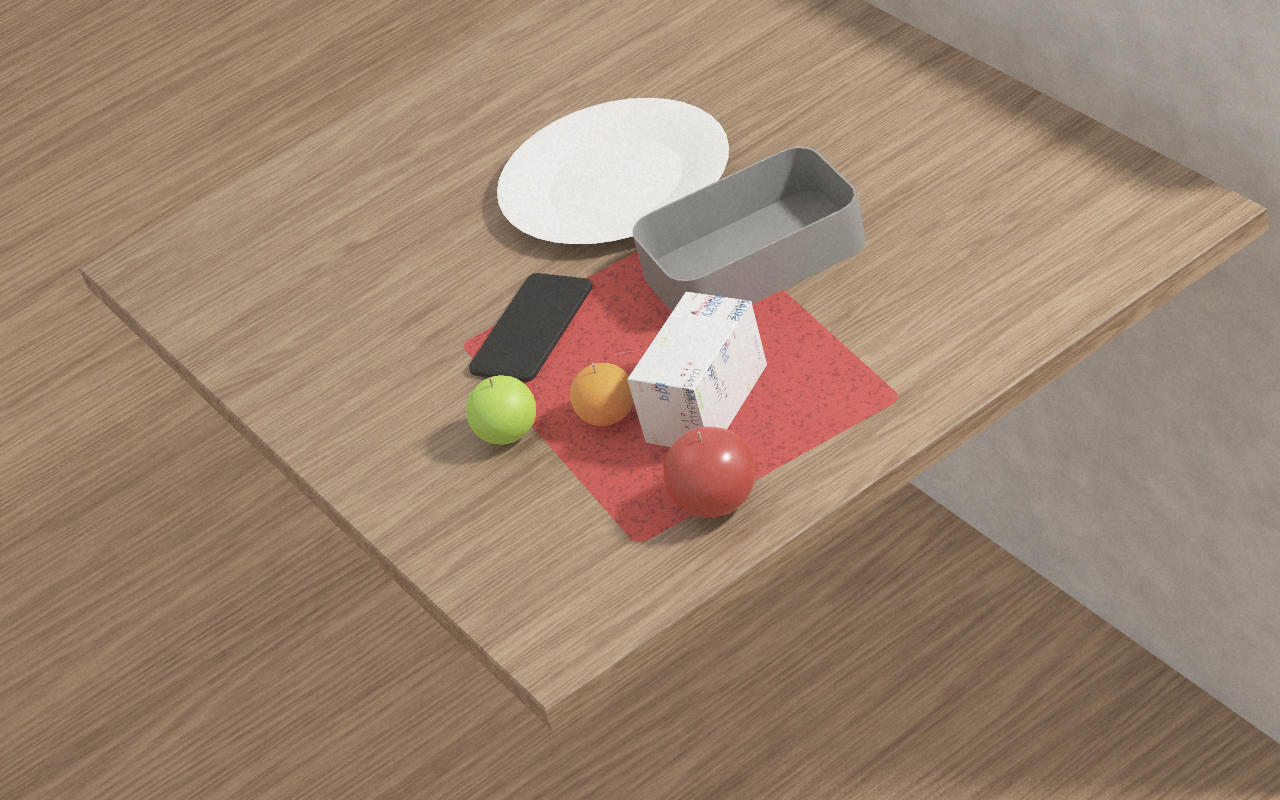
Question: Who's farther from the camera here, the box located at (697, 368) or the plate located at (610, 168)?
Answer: The plate.

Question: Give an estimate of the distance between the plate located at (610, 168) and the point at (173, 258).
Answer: Roughly 0.49 m.

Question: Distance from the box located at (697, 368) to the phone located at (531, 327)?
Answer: Roughly 0.27 m.

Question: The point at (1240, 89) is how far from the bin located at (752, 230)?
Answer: Roughly 0.49 m.

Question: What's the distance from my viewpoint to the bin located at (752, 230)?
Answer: Roughly 2.57 m.

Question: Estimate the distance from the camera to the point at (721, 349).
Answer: Roughly 2.33 m.

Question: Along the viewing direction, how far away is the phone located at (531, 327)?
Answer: Roughly 2.52 m.

